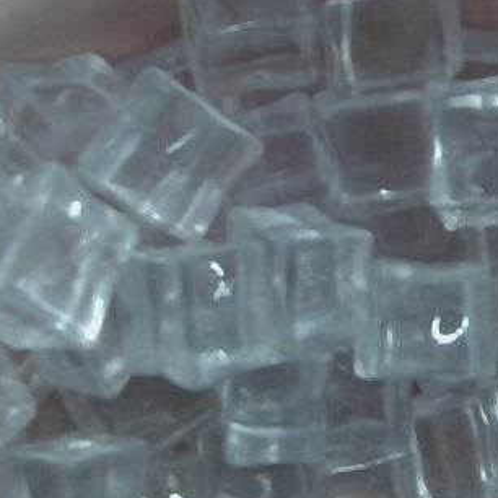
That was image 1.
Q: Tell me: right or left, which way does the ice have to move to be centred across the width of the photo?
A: right
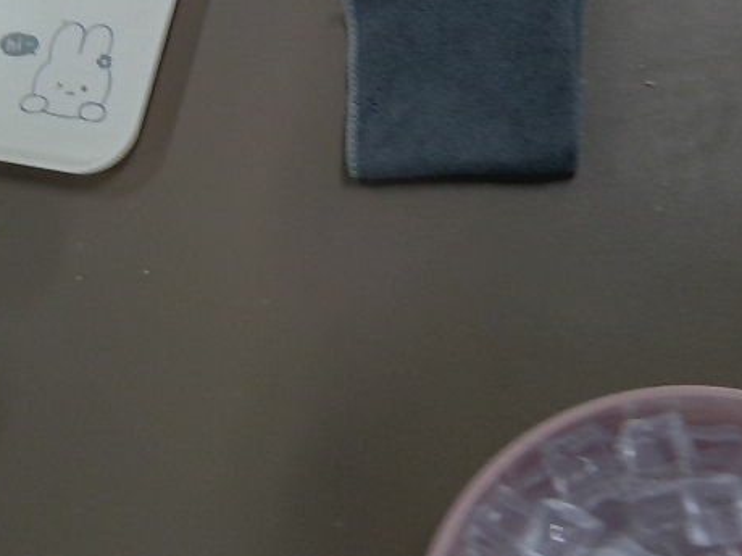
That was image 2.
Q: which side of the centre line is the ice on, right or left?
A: right
